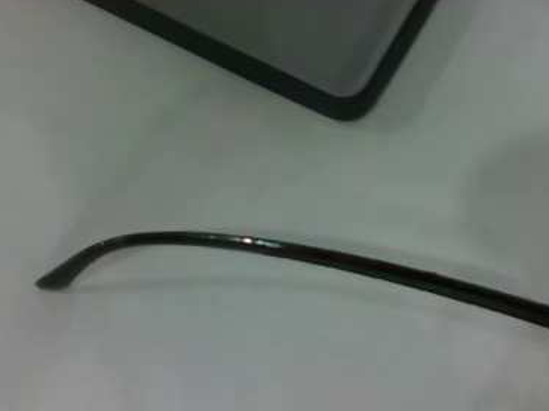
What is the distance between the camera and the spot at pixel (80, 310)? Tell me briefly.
About 8.9 in.
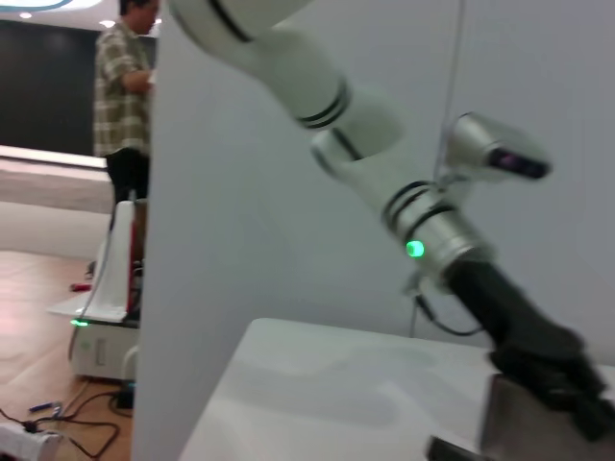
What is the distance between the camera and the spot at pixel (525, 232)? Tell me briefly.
About 27.4 in.
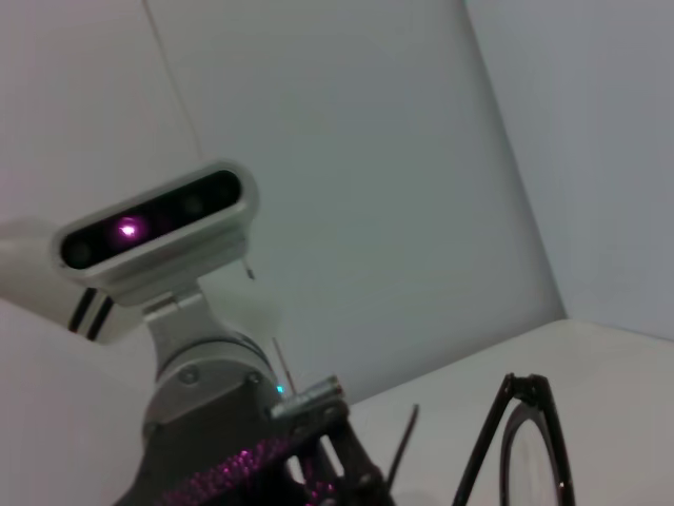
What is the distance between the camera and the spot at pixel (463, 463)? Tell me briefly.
About 20.3 in.
